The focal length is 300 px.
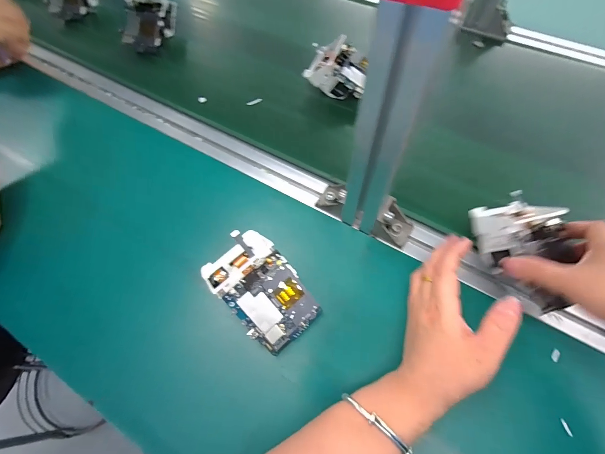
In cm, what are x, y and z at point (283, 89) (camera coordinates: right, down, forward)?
(-3.0, -21.8, 48.2)

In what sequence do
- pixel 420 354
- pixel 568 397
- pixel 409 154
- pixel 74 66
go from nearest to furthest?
pixel 420 354 < pixel 568 397 < pixel 409 154 < pixel 74 66

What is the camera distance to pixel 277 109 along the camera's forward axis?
471 mm

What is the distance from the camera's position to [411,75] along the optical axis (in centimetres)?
18.3

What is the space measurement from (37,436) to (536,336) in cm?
117.8

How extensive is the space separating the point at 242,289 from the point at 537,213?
1.009 feet

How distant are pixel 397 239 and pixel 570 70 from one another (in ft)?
1.459

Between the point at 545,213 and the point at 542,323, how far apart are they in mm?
114

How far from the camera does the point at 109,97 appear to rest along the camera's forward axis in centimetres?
48.7

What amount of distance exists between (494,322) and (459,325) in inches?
0.99

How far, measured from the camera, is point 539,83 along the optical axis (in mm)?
522

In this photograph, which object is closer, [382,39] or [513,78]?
[382,39]

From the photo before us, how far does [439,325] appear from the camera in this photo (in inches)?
10.06

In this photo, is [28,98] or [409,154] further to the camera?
[28,98]

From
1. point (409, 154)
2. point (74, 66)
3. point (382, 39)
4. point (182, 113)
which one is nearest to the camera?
point (382, 39)

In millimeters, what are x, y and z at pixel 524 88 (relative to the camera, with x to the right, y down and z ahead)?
(387, -241, 533)

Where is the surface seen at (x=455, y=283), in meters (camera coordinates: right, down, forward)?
(0.132, 0.049, 0.264)

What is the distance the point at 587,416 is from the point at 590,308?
0.133 m

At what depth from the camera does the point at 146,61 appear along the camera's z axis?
0.523 metres

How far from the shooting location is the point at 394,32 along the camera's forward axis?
0.167 m

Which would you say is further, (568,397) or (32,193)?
(32,193)

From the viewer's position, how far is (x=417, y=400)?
0.808 feet

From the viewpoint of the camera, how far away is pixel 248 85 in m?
0.492
